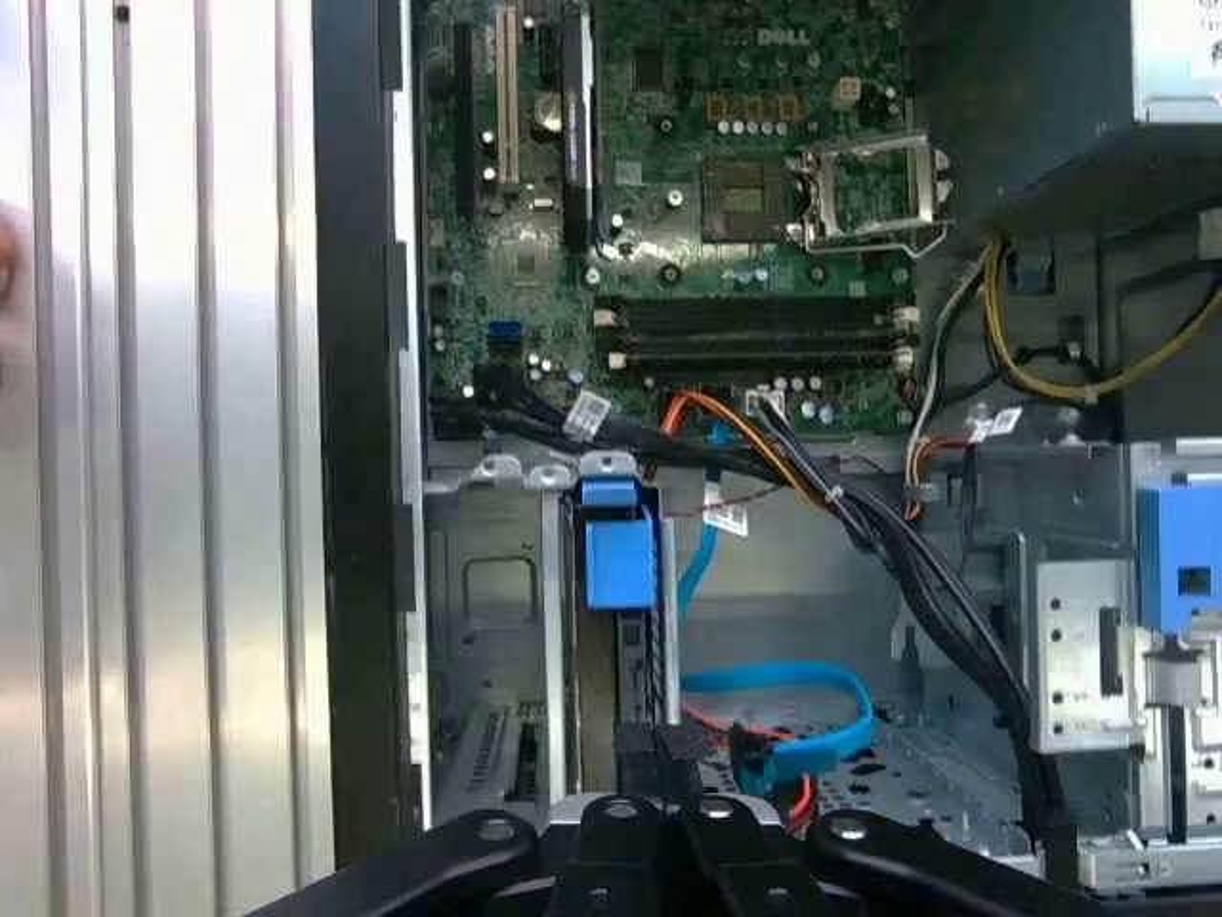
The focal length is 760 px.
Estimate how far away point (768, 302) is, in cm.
37.5
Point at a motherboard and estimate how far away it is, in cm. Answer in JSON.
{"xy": [684, 191], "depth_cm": 37.8}
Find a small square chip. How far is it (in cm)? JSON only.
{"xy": [745, 209], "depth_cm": 37.9}
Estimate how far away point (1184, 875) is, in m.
0.238
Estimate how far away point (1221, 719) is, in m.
0.244
